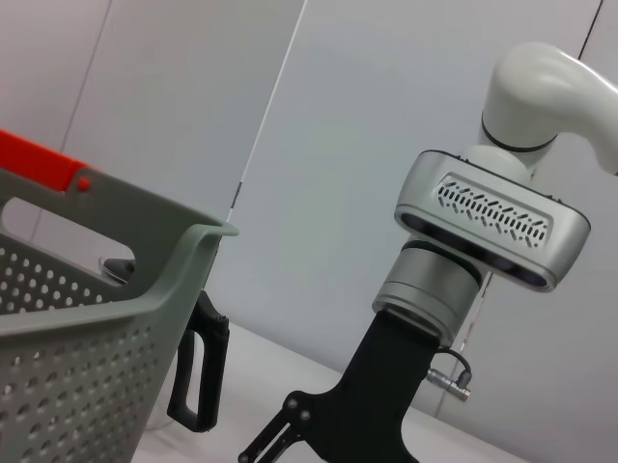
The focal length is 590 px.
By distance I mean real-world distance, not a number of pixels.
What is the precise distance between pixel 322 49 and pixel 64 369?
2.346ft

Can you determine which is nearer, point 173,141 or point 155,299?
point 155,299

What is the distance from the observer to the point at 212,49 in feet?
2.582

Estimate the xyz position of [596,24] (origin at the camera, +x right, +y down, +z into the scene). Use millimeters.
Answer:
(377, -271, 762)

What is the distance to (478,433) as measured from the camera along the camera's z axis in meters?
0.788

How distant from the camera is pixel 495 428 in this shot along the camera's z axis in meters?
0.783

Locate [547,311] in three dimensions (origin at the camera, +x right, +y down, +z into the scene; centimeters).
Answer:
(31.8, 9.9, 77.0)

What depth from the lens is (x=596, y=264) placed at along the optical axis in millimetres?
755

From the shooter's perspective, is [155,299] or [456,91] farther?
[456,91]

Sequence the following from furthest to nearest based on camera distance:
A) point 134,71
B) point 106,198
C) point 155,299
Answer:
point 134,71 → point 106,198 → point 155,299

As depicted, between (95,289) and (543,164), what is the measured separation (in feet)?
2.009

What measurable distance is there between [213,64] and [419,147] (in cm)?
30.2

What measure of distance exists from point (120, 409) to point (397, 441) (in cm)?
17.4

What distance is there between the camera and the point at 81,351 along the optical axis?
0.229 metres

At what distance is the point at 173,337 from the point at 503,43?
2.176 feet

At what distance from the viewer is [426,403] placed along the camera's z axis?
808 mm

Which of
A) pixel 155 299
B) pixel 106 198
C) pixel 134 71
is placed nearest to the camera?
pixel 155 299

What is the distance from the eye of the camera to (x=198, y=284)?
0.309 m

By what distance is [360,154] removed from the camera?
2.743ft

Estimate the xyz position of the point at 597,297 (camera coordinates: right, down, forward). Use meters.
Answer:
(0.374, 0.080, 0.754)

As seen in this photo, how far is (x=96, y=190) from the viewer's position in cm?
37.4

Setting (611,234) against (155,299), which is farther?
(611,234)

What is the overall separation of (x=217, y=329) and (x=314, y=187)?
0.429 metres
